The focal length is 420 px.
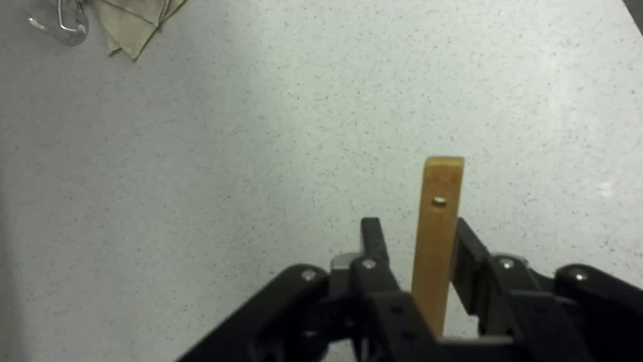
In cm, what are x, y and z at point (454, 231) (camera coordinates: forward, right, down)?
(15.0, 4.8, 1.8)

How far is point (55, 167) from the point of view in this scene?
16.71 inches

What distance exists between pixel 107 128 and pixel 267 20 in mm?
187

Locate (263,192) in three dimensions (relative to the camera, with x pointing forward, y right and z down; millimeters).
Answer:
(342, -47, 9)

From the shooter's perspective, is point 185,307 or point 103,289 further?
point 103,289

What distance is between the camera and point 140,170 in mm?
388

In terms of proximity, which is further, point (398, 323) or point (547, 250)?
point (547, 250)

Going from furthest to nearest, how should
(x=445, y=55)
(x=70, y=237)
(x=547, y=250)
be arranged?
(x=70, y=237), (x=445, y=55), (x=547, y=250)

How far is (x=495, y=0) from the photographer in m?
0.299

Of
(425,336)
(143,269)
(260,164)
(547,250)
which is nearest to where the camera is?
(425,336)

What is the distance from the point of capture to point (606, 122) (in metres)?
0.264

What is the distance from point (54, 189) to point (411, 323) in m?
0.435

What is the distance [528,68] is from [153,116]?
0.315 meters

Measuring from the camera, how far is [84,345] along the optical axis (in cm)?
38.4

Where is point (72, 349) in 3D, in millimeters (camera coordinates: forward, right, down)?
(388, -228, 154)

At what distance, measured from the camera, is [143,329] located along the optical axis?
365mm

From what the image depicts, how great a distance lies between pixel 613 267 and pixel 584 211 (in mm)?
37

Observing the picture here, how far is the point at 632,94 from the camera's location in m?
0.261

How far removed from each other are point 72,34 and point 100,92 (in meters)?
0.075

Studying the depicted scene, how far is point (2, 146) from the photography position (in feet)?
1.489

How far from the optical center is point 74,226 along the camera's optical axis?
407 millimetres

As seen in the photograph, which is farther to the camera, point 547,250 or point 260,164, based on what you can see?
point 260,164

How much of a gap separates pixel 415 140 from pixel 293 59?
0.408ft
